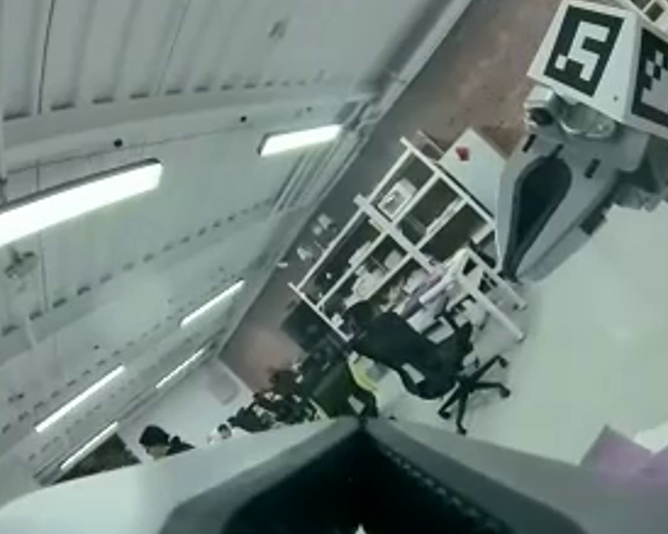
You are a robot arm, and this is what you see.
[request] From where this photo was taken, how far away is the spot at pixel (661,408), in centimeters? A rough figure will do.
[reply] 112 cm
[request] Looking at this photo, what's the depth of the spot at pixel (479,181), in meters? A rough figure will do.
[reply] 3.71 m
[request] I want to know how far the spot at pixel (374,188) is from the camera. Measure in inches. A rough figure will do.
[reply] 191 in
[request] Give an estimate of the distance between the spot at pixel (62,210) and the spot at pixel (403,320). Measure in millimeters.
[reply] 1959 mm
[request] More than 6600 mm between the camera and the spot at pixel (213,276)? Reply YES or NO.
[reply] NO
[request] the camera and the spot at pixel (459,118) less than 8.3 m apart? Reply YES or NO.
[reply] YES
